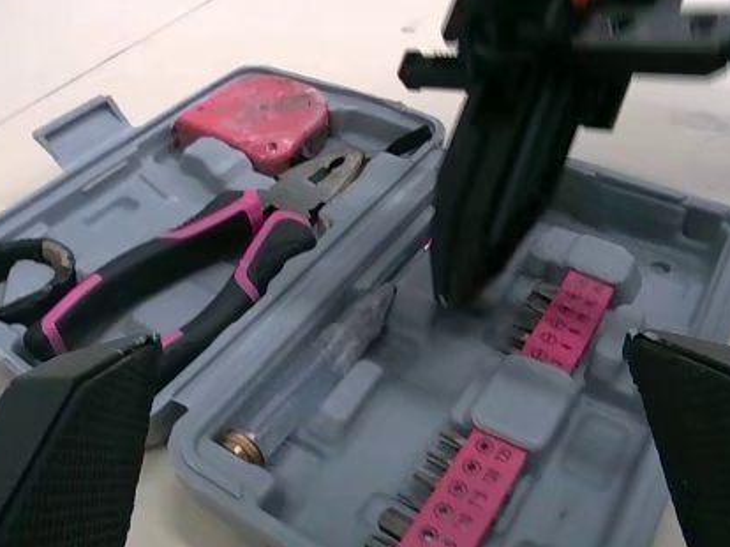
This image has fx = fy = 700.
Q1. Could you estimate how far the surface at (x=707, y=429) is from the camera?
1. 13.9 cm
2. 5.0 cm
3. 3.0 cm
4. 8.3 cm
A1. 4

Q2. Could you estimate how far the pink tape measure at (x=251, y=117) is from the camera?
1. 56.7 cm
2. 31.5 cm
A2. 2

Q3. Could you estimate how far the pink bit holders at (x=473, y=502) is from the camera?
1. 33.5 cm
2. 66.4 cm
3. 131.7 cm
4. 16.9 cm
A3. 4

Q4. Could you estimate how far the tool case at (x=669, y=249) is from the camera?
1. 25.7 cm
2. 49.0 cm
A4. 1

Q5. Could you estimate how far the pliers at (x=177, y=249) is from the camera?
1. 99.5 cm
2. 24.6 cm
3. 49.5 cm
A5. 2

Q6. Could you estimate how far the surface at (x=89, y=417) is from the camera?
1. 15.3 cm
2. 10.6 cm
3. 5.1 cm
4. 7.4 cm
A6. 4

